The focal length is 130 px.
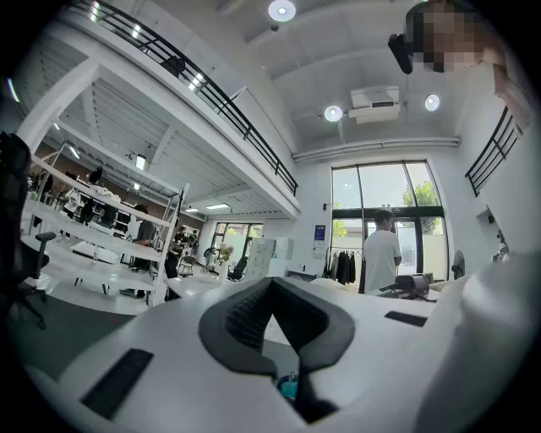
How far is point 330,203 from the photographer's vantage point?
3.785m

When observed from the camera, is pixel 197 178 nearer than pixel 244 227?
Yes

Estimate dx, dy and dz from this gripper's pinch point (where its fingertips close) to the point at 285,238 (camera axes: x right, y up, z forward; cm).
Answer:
(43.5, -64.1, 368.0)

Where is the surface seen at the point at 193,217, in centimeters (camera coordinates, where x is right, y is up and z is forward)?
(-376.4, -9.4, 575.9)

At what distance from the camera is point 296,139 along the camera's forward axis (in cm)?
440.7

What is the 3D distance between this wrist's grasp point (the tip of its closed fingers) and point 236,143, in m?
2.278

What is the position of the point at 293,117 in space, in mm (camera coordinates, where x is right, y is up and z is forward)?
(822, 3506, 3845)

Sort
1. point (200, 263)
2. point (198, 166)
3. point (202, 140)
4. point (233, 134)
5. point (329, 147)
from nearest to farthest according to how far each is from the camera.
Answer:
1. point (202, 140)
2. point (233, 134)
3. point (198, 166)
4. point (329, 147)
5. point (200, 263)

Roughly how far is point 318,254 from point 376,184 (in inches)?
115.12

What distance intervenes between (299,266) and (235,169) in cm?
307.8

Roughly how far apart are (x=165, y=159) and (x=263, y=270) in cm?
399.3

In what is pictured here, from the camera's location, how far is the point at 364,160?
357.2cm

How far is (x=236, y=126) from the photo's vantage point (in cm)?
224.8

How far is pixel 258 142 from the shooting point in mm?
2780

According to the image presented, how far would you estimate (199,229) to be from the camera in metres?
6.069

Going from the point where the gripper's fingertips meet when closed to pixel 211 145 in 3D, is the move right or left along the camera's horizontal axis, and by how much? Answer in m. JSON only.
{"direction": "left", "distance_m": 0.888}

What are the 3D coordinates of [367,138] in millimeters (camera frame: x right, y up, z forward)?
(3301, 2654, 3357)

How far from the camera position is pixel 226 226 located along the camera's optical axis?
6.092 metres

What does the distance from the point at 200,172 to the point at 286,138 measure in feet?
9.904

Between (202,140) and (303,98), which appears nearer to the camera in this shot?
(202,140)

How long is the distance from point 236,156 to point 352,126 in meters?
4.234

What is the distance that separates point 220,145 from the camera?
178.7 cm

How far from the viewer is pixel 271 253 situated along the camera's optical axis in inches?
147.80

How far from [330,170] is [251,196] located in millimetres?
2905

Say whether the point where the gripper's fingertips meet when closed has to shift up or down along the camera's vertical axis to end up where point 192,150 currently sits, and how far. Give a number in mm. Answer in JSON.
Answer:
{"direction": "up", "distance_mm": 1354}

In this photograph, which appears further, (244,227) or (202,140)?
(244,227)

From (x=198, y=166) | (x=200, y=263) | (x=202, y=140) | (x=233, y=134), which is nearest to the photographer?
(x=202, y=140)
